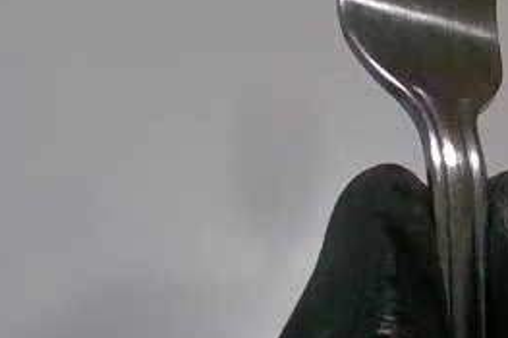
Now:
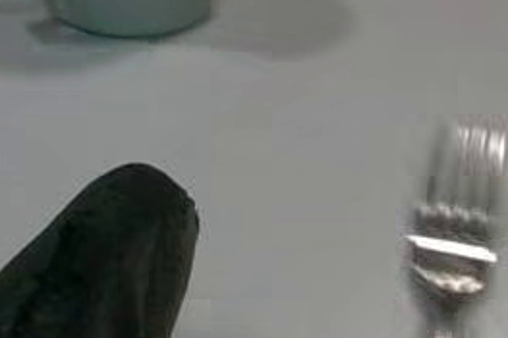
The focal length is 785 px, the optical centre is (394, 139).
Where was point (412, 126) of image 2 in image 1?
out of view
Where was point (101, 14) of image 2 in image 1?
out of view
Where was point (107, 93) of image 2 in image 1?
out of view
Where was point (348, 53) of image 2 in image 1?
out of view
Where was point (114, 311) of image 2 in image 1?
on the gripper
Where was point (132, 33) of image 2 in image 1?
out of view
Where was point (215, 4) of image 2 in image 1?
out of view
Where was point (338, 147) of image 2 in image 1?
out of view
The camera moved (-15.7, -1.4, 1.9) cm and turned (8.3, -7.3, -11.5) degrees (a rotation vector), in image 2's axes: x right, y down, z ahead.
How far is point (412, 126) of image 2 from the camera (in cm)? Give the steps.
Match in image 1: out of view, so can't triangulate
Depth ≈ 27.9 cm
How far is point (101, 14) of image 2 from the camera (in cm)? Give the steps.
Match in image 1: out of view, so can't triangulate
Depth ≈ 30.9 cm
